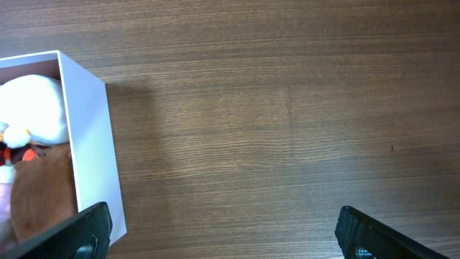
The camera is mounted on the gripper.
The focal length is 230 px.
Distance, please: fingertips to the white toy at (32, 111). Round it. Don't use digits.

twenty-three centimetres

